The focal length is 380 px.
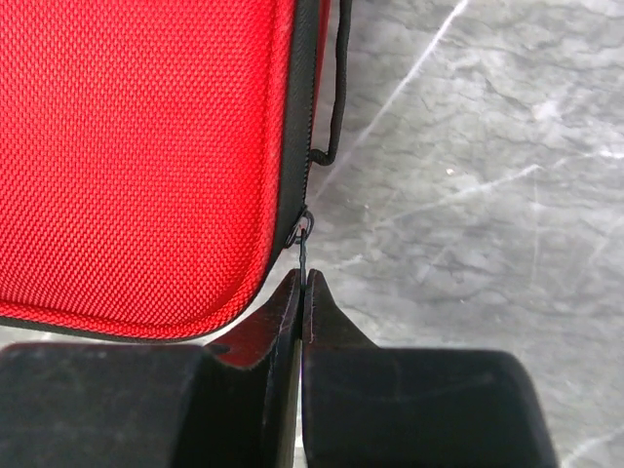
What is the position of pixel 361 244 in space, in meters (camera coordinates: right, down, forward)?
(0.023, 0.007, 0.213)

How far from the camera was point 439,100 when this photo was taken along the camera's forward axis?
20.0 cm

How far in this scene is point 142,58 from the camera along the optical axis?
13.1 cm

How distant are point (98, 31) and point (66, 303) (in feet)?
0.324

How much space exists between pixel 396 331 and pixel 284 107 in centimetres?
14.5

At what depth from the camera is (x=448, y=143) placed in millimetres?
203

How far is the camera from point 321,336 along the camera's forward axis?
84 millimetres

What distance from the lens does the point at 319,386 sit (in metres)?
0.032

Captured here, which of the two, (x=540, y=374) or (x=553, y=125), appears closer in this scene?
(x=553, y=125)

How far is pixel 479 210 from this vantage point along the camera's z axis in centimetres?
20.8

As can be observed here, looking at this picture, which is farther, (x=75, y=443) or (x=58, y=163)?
(x=58, y=163)

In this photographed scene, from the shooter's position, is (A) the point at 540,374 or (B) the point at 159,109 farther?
(A) the point at 540,374

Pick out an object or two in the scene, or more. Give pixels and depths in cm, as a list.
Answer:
- kit (136,147): 13.4 cm

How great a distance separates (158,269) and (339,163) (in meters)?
0.111

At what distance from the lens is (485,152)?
0.668ft

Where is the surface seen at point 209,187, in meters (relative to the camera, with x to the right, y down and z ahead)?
(-0.038, -0.015, 0.133)

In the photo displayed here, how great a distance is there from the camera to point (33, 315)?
145 mm
